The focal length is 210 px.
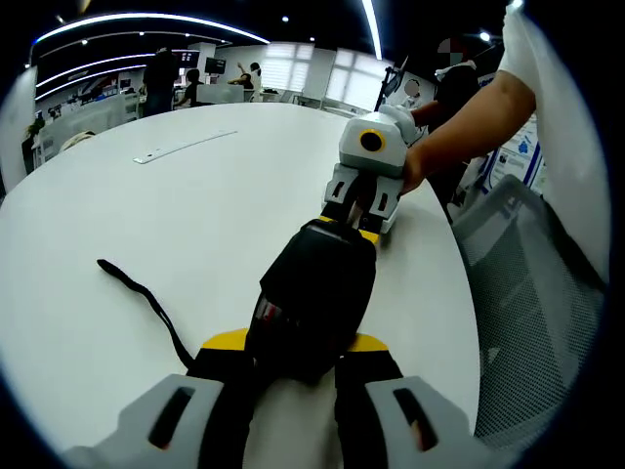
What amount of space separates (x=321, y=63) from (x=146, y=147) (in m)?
5.793

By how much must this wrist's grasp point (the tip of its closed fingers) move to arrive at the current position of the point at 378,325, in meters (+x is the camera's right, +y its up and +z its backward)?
(0.058, -0.015, -0.039)

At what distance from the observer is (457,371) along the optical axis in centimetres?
12.3

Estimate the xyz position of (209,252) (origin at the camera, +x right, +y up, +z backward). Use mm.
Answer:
(-86, -13, -172)

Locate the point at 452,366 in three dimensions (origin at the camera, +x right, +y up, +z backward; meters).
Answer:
(0.139, -0.121, -0.127)

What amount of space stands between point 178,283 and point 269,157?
0.306 m

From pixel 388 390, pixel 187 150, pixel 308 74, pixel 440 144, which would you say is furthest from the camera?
pixel 308 74

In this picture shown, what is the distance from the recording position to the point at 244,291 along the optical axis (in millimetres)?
153

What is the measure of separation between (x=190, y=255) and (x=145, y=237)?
0.198 feet

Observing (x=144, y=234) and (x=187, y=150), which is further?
(x=187, y=150)

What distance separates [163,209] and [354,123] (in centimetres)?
23.4

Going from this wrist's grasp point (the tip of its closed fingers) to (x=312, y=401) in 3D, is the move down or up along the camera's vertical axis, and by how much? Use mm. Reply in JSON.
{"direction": "down", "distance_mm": 44}

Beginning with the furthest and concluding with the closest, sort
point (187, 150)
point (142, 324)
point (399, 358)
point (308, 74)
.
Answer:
point (308, 74) > point (187, 150) > point (399, 358) > point (142, 324)

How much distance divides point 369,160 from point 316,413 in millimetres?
237

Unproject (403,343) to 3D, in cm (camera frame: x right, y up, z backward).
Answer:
(8.4, -8.9, -14.4)

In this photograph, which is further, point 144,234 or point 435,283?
point 435,283

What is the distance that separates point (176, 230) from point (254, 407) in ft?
0.576

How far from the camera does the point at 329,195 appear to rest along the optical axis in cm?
21.9

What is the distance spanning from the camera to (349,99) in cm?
429.7

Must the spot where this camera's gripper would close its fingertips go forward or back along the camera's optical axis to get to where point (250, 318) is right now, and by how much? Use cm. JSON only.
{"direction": "forward", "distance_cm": 2.1}

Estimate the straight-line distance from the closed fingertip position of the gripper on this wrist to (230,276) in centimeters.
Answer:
8.3

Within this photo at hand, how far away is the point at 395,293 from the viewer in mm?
186

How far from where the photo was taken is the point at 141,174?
0.245 metres

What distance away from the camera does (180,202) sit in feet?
0.702

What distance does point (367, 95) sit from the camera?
13.382 ft

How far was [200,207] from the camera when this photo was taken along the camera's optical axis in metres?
0.216
